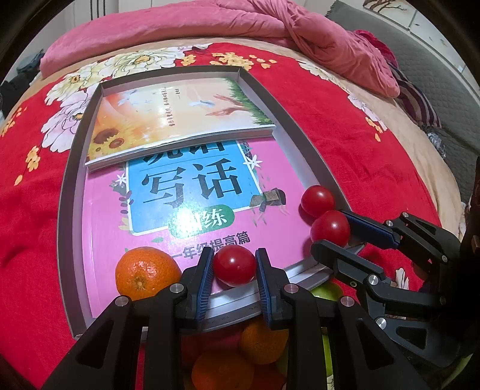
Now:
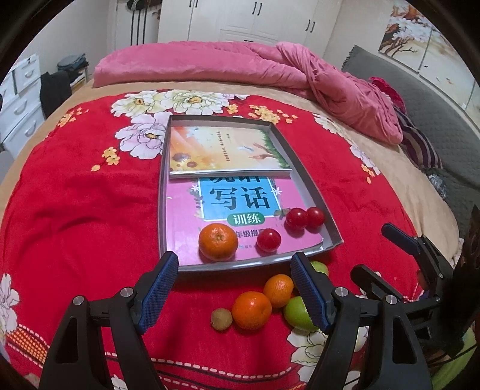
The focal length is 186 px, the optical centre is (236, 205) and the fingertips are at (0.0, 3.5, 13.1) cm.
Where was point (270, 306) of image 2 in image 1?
[250, 374]
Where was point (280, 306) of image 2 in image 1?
[269, 362]
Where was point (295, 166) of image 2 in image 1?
[279, 121]
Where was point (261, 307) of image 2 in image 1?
[233, 383]
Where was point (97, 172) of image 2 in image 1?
[18, 185]
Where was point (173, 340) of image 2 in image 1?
out of view
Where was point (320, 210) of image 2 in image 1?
[326, 191]
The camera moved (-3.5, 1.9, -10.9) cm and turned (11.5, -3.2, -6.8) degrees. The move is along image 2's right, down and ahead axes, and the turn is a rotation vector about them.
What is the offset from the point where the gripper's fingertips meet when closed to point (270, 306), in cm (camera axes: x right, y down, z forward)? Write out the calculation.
Match in image 1: (250, 374)
Lens distortion: too large to triangulate
Depth by eye: about 16.8 cm
Right of the camera: about 3.5 cm
Down from the camera: about 10.3 cm
From the fingertips = (right, down, depth) - fingertips = (3.5, 10.3, 16.8) - (0.0, 3.5, 13.1) = (3.5, 6.8, 3.7) cm
Is that point where the fingertips would close? no
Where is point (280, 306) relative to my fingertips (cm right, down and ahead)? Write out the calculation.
Match in image 1: (269, 362)
Lens distortion: too large to triangulate
Depth by eye: about 17.8 cm
Right of the camera: about 4.8 cm
Down from the camera: about 11.1 cm
From the fingertips = (right, down, depth) - fingertips = (4.8, 11.1, 17.8) - (0.0, 3.5, 13.1) = (4.8, 7.6, 4.7) cm
Is that point where the fingertips would close? no
